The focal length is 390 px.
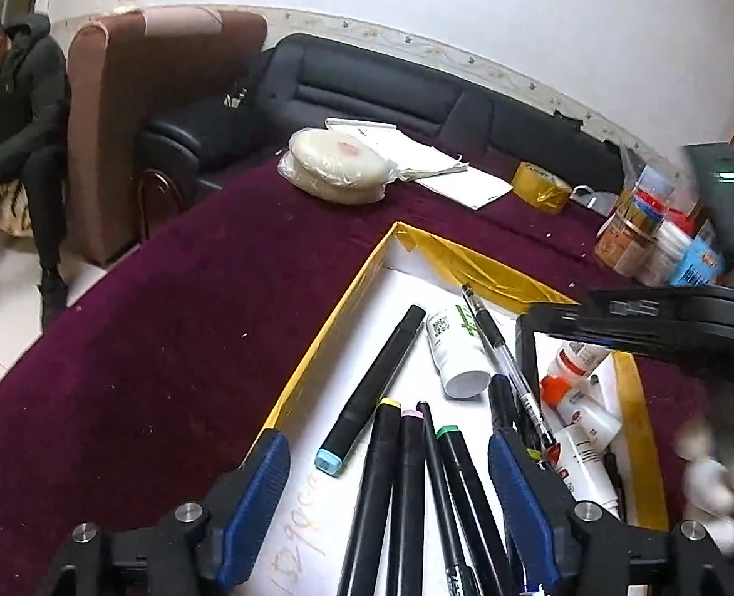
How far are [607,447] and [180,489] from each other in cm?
27.7

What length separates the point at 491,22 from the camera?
131.6cm

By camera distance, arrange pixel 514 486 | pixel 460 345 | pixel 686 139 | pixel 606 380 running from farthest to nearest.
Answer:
pixel 686 139 → pixel 606 380 → pixel 460 345 → pixel 514 486

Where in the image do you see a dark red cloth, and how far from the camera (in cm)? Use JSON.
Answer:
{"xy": [156, 325], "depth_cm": 21.3}

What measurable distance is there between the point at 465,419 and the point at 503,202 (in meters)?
0.437

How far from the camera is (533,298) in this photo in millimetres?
306

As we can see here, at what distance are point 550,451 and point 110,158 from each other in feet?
4.370

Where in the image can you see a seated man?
(10,131)

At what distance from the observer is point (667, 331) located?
10.8cm

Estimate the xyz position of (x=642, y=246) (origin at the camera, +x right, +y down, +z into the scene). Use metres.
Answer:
(0.403, -0.088, 0.465)

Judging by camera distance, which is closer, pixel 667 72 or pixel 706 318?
pixel 706 318

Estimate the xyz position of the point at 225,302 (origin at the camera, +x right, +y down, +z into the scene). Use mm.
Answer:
(-93, 2, 244)

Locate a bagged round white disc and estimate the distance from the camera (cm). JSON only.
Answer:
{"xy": [339, 165], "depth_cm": 36.1}

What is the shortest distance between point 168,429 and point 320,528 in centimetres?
8.9

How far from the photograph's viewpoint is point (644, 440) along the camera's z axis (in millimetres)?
205

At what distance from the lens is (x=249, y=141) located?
1272 mm

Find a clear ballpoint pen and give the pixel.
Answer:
(506, 362)

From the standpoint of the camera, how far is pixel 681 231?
19.46 inches

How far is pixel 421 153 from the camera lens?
0.608 m

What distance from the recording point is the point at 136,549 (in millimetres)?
60

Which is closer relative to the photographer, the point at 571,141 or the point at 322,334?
the point at 322,334

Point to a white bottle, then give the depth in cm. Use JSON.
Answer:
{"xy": [458, 350], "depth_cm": 22.8}
